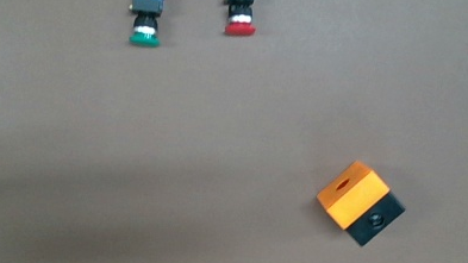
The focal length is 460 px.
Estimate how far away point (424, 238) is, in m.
0.630
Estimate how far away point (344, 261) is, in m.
0.639
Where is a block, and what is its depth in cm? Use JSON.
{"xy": [359, 200], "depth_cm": 54.6}
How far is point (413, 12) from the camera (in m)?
0.576
